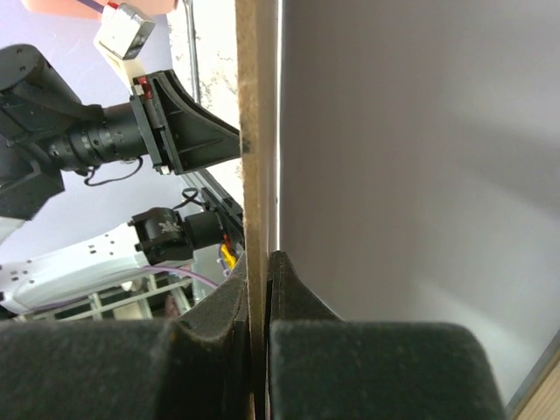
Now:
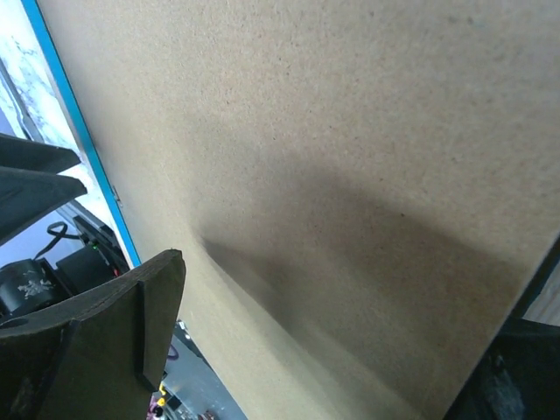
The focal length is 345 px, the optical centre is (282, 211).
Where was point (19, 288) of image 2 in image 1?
[159, 224]
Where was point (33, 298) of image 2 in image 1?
[167, 234]
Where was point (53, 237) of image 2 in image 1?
[185, 199]
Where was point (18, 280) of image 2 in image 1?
[160, 219]
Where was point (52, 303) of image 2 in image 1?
[178, 241]
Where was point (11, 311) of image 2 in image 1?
[151, 238]
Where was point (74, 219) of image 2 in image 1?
[202, 189]
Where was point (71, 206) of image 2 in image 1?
[201, 179]
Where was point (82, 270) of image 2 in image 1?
[202, 227]
